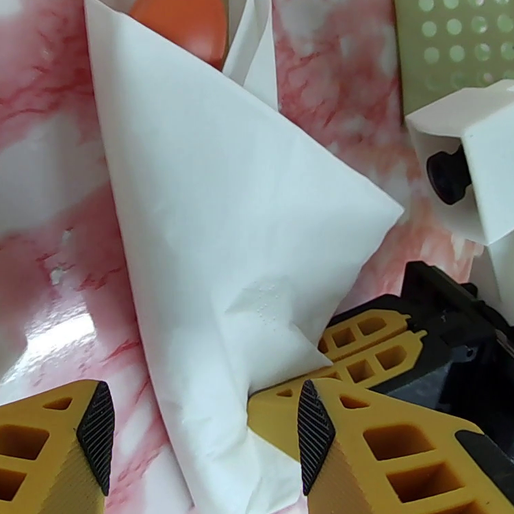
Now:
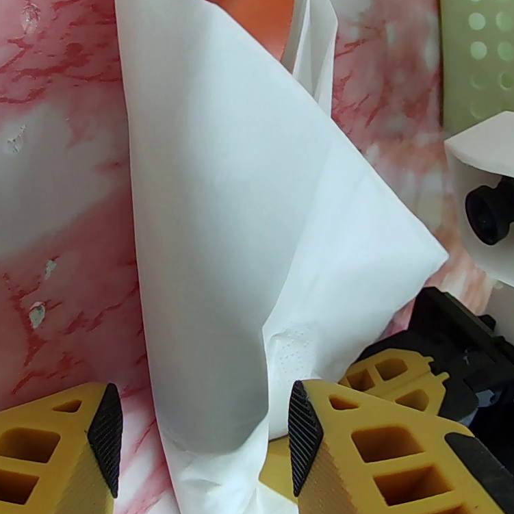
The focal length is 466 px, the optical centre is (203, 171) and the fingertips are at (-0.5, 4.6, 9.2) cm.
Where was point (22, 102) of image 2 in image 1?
[44, 111]
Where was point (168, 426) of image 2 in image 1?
[160, 381]
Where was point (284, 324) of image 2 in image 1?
[253, 278]
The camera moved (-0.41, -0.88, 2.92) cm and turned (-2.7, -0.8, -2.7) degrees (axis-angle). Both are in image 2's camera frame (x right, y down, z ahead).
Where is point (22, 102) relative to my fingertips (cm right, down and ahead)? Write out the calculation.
Match in image 1: (44, 111)
Lens distortion: small
Corrected for the turn = (44, 111) rotated by (2.7, 0.8, 2.7) degrees = (54, 82)
Parallax in x = 54 - 22 = 32 px
Pixels from centre = 54 - 203 = -149 px
Depth = (focal length * move right - pixels from centre * move ahead) / parallax = (466 * (-0.41) - (-149) * 2.92) / 32 = (-191.06 - (-435.08)) / 32 = 244.02 / 32 = 7.6 cm
Right of the camera ≈ -3.2 cm
Down from the camera ≈ -1.2 cm
Offset = (right, down, depth) - fingertips = (-3.2, -1.2, 7.6) - (-0.5, 4.6, 9.2) = (-2.7, -5.8, -1.6) cm
Between the fingers? no
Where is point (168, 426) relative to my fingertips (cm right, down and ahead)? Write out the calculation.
Match in image 1: (160, 381)
Lens distortion: too large to triangulate
Depth by eye ≈ 9.5 cm
Right of the camera ≈ -0.8 cm
Down from the camera ≈ 5.9 cm
Offset = (right, down, depth) - fingertips = (-0.8, 5.9, 9.5) - (-0.5, 4.6, 9.2) = (-0.3, 1.3, 0.3) cm
Between the fingers? maybe
